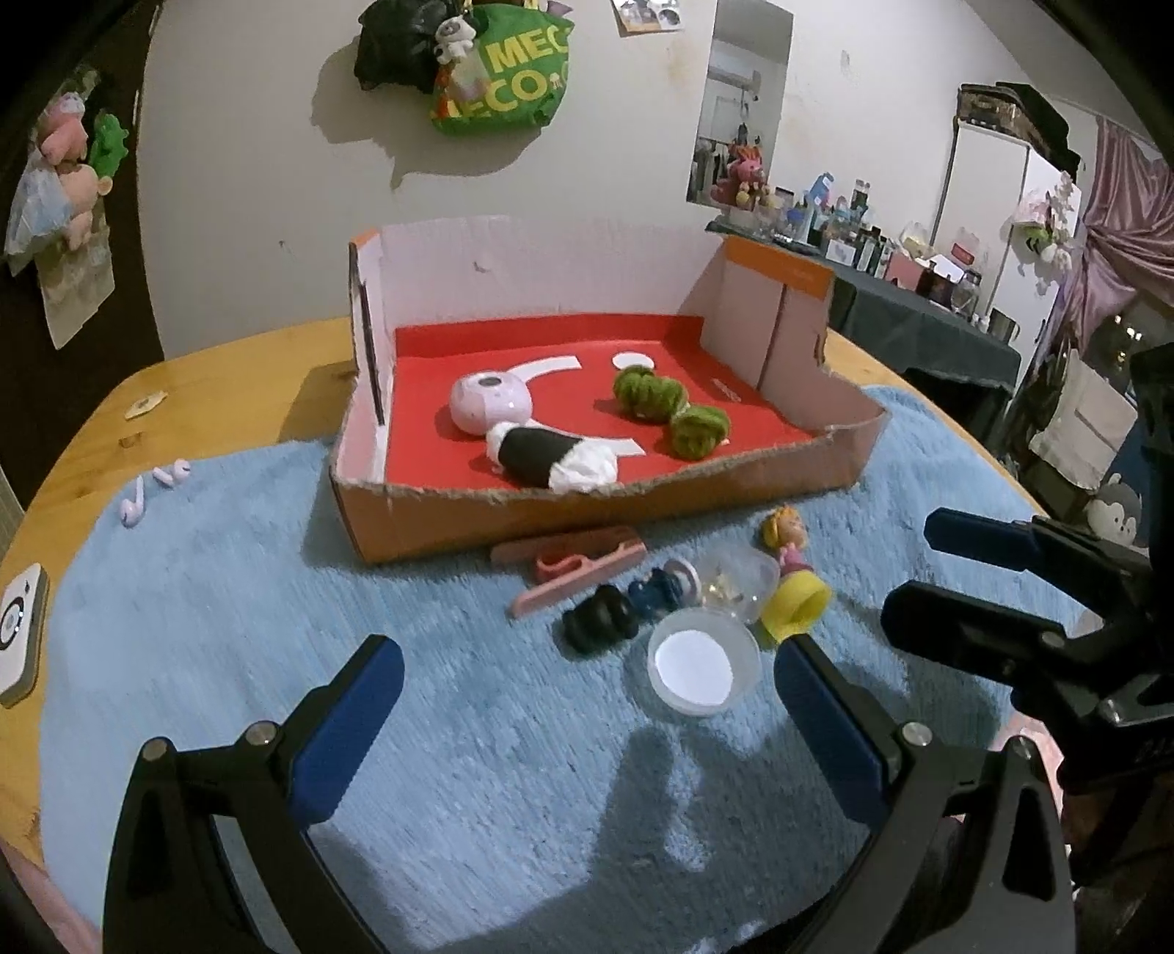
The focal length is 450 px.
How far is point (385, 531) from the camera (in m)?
0.156
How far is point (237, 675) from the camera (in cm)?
12.4
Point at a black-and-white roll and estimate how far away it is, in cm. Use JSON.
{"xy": [544, 459], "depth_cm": 19.5}
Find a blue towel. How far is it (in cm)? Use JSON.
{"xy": [527, 803], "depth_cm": 11.6}
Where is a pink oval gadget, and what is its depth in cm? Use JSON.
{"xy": [483, 398], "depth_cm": 22.8}
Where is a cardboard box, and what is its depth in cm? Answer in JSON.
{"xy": [760, 299], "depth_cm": 29.9}
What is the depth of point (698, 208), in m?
1.182
